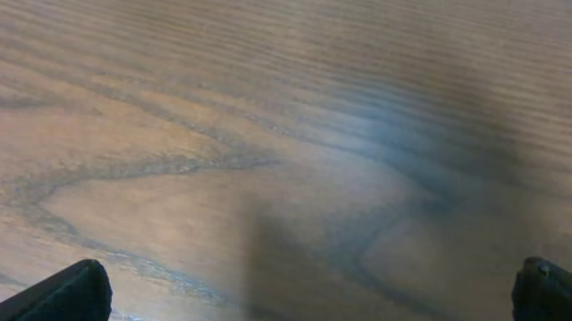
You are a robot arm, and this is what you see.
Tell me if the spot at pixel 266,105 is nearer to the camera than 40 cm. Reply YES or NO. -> YES
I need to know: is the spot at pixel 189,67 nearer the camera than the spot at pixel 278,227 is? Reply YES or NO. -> NO
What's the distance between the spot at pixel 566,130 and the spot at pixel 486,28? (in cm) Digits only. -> 6.9
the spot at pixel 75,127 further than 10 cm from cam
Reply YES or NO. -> YES
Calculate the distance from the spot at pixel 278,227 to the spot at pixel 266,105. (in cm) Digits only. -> 6.1
